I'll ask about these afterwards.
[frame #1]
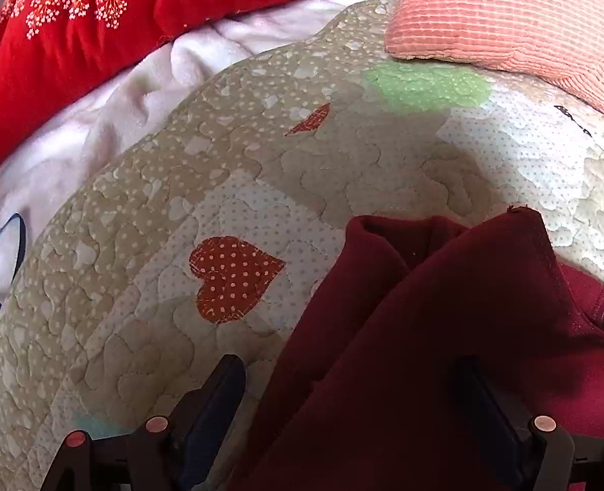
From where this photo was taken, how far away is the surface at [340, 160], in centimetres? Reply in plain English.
Measured from the camera, the surface at [340, 160] is 16.8 cm away.

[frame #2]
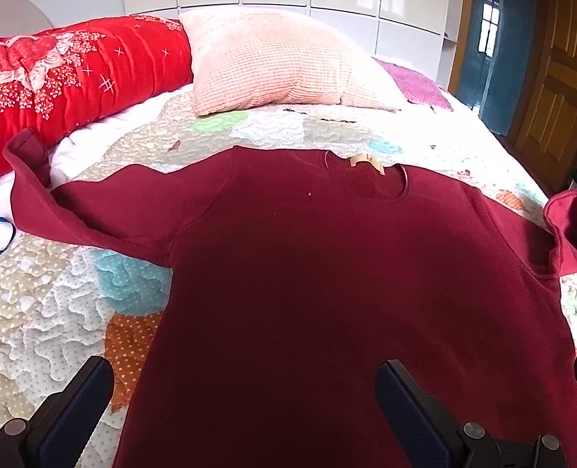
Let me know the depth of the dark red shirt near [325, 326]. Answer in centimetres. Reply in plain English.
The camera sees the dark red shirt near [325, 326] at a depth of 19.7 cm.

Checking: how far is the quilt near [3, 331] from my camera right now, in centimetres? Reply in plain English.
Relative to the camera, the quilt near [3, 331] sits at a depth of 16.0 cm.

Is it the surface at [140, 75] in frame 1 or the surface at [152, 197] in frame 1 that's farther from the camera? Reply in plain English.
Of the surface at [140, 75] in frame 1 and the surface at [152, 197] in frame 1, the more distant from the viewpoint is the surface at [140, 75] in frame 1.

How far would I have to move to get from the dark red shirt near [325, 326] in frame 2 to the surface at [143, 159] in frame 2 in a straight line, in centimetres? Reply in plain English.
Taking depth into account, the dark red shirt near [325, 326] in frame 2 and the surface at [143, 159] in frame 2 are 32.5 cm apart.

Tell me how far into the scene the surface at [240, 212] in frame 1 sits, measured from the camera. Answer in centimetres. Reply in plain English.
Measured from the camera, the surface at [240, 212] in frame 1 is 15.8 cm away.

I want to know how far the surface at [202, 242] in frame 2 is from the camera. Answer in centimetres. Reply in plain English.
In camera coordinates, the surface at [202, 242] in frame 2 has a depth of 23.5 cm.

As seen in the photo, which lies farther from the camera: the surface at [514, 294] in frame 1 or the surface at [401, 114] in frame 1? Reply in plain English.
Between the surface at [514, 294] in frame 1 and the surface at [401, 114] in frame 1, the one lying at greater depth is the surface at [401, 114] in frame 1.

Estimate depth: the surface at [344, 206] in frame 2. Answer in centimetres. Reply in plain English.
The camera sees the surface at [344, 206] in frame 2 at a depth of 31.1 cm.

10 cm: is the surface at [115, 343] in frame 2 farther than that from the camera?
Yes

